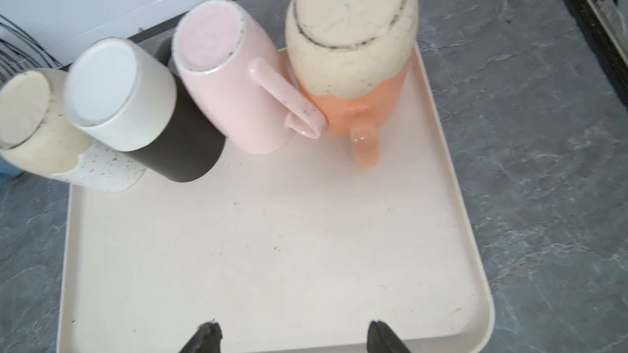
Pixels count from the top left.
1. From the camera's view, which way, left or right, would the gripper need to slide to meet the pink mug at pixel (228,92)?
Left
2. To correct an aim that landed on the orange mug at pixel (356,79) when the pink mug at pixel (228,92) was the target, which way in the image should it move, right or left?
Left
